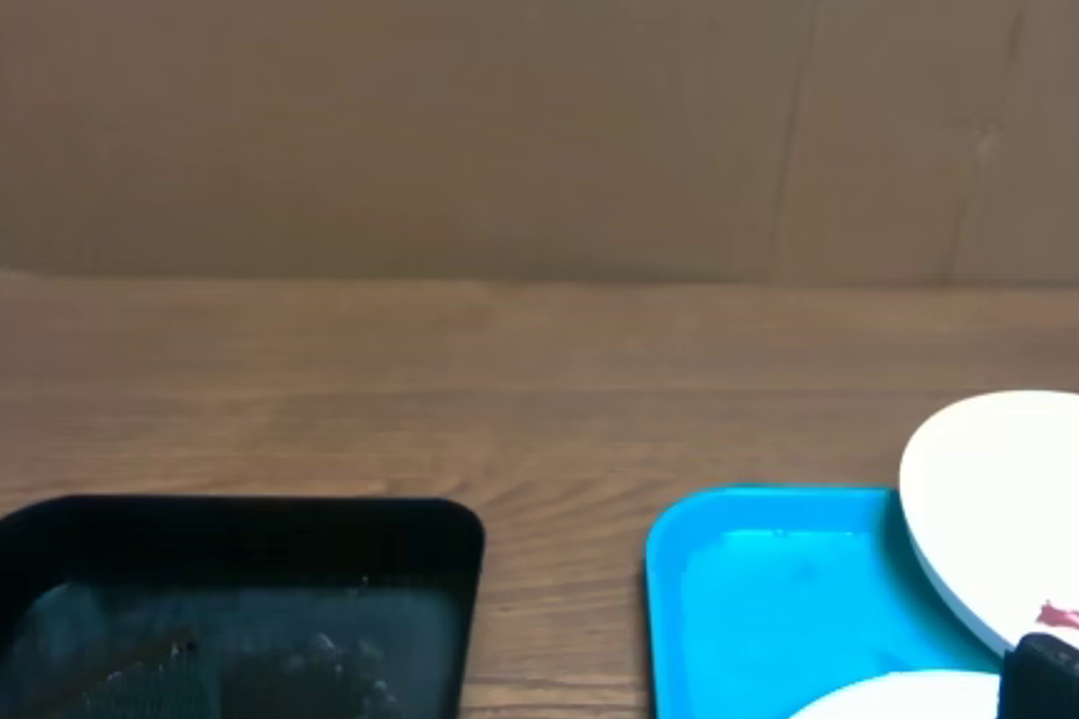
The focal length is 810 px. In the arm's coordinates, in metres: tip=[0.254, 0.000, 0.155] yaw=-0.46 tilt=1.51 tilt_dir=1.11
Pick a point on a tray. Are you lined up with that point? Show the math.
Tray: at (769, 585)
Going straight down, the gripper lands: below the image
Offset right in the image ≈ 0.075 m
Offset up in the image ≈ 0.188 m
Image right, in the arm's axes = (cos(yaw), sin(yaw)) = (cos(-0.46), sin(-0.46)) = (0.896, -0.444)
Image up, in the arm's axes = (-sin(yaw), cos(yaw)) = (0.444, 0.896)
Move = offset right × image right + offset up × image up = 0.075 × (0.896, -0.444) + 0.188 × (0.444, 0.896) = (0.151, 0.135) m
Target = tip + move = (0.254, 0.000) + (0.151, 0.135) = (0.405, 0.135) m
Length of the move = √(0.151² + 0.135²) = 0.203 m
Lined up (within 0.02 m)? 0.203 ≥ 0.02, so no
